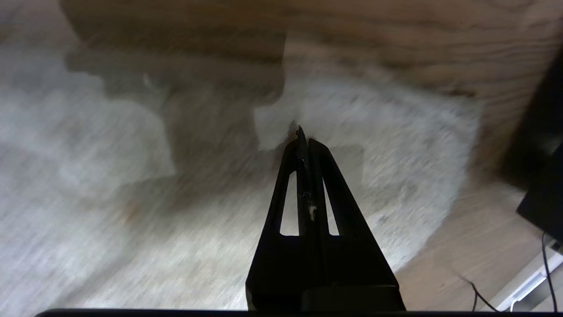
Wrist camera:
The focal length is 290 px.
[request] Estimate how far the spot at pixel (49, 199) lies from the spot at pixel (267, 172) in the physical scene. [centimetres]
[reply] 8.5
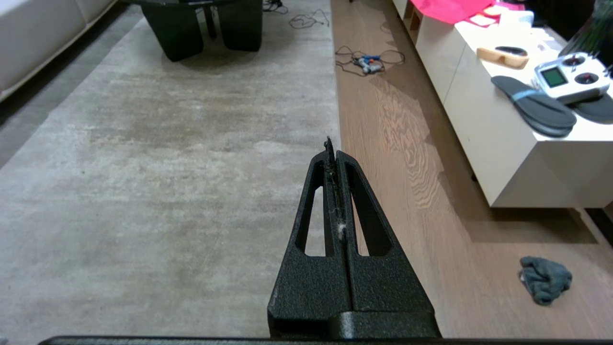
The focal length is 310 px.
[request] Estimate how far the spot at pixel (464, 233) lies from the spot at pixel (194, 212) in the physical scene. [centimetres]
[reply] 95.8
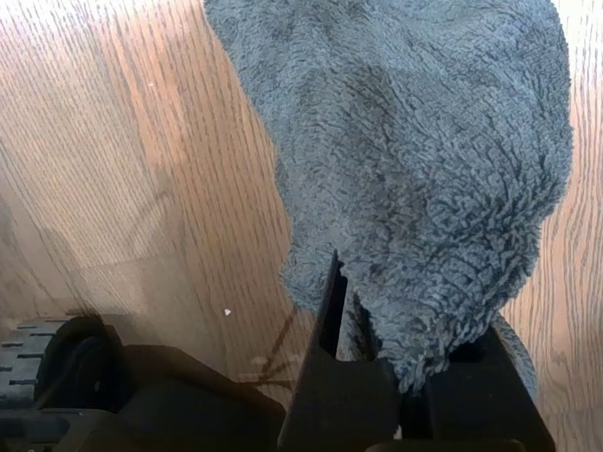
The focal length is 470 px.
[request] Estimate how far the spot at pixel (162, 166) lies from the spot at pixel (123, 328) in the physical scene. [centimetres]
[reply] 20.6
